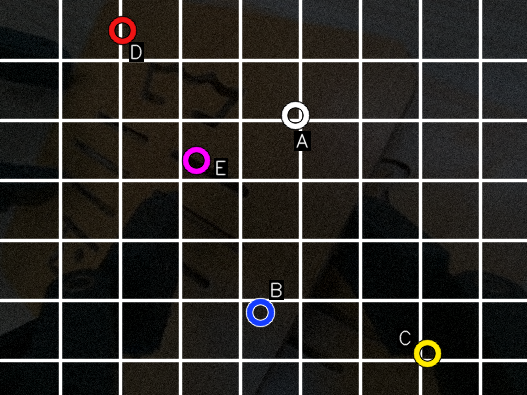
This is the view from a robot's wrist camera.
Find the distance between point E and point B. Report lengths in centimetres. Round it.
Looks like 5 cm.
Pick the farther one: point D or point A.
It would be point D.
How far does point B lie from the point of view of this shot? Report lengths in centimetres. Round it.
That's 9 cm.
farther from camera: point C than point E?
no
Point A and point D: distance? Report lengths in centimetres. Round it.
Looks like 10 cm.
